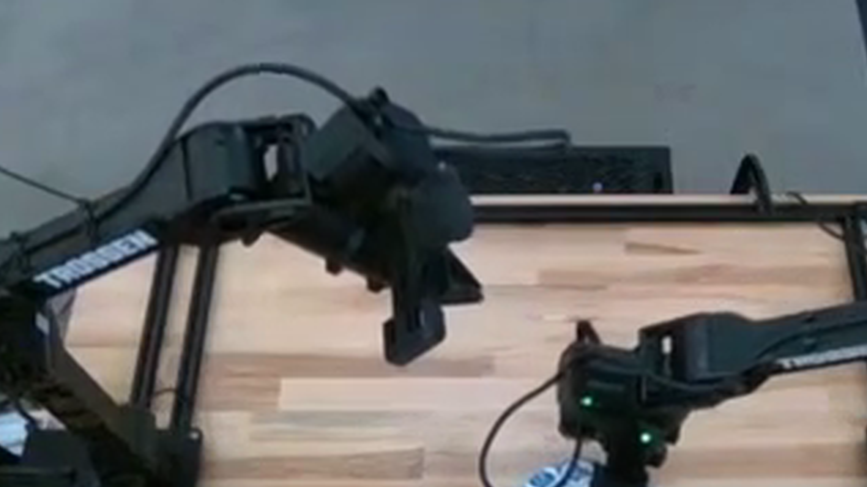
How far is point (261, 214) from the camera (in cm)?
58.3
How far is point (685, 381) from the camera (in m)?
0.74
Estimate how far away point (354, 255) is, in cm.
66.1
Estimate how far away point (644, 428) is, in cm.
83.4
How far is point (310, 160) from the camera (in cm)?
59.3
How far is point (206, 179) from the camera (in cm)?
56.4
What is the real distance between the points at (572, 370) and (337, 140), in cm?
31.7
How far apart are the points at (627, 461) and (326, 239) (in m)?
0.39
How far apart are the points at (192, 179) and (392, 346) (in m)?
0.19
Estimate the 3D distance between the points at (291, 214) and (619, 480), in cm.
41.8
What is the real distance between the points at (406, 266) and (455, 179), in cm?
8.0
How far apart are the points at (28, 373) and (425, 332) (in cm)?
31.1
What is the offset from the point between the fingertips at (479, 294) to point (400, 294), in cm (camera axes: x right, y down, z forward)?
-5.9, 0.4, -8.4
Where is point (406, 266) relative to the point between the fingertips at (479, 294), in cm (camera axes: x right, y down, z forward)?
-5.4, -1.7, -8.7
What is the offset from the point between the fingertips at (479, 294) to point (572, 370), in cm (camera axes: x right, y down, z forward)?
8.4, 6.9, 2.2
